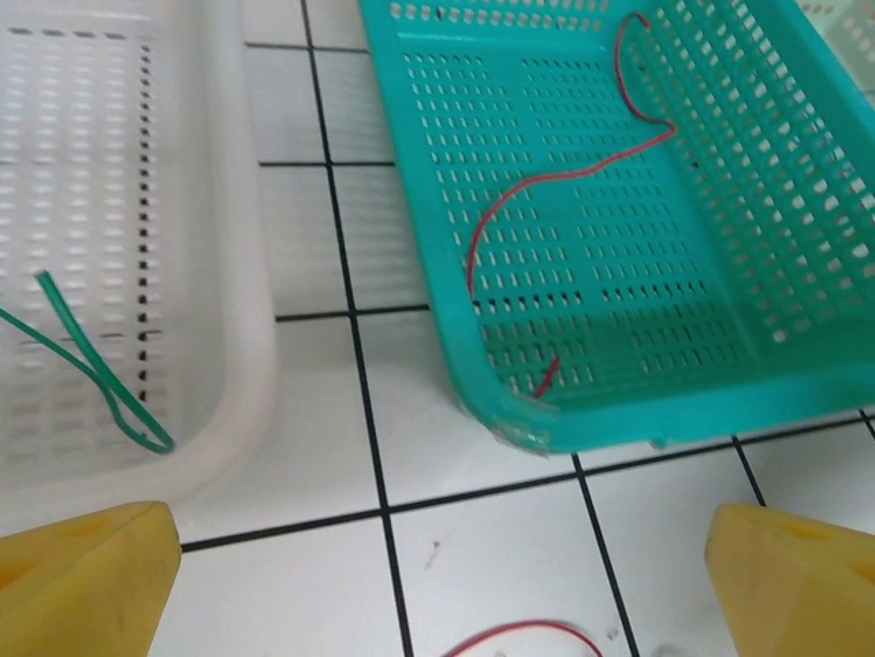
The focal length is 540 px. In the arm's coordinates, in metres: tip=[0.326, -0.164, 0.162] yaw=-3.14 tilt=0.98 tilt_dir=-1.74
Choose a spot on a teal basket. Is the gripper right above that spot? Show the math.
Teal basket: at (643, 418)
Where the gripper would land: (348, 581)
Offset right in the image ≈ 0.077 m
Offset up in the image ≈ 0.042 m
Image right, in the arm's axes = (cos(yaw), sin(yaw)) = (cos(-3.14), sin(-3.14)) = (-1.000, -0.002)
Image up, in the arm's axes = (-sin(yaw), cos(yaw)) = (0.002, -1.000)
Move = offset right × image right + offset up × image up = 0.077 × (-1.000, -0.002) + 0.042 × (0.002, -1.000) = (-0.077, -0.042) m
Goal = tip + move = (0.326, -0.164) + (-0.077, -0.042) = (0.249, -0.206) m
Distance to move = √((-0.077)² + (-0.042)²) = 0.088 m
Lined up (within 0.02 m)? 0.088 ≥ 0.02, so no
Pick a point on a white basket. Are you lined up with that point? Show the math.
White basket: at (233, 342)
Where the gripper would land: (348, 581)
Offset right in the image ≈ -0.048 m
Offset up in the image ≈ 0.054 m
Image right, in the arm's axes = (cos(yaw), sin(yaw)) = (cos(-3.14), sin(-3.14)) = (-1.000, -0.002)
Image up, in the arm's axes = (-sin(yaw), cos(yaw)) = (0.002, -1.000)
Move = offset right × image right + offset up × image up = -0.048 × (-1.000, -0.002) + 0.054 × (0.002, -1.000) = (0.048, -0.054) m
Goal = tip + move = (0.326, -0.164) + (0.048, -0.054) = (0.374, -0.218) m
Distance to move = √(0.048² + (-0.054)²) = 0.072 m
Lined up (within 0.02 m)? 0.072 ≥ 0.02, so no
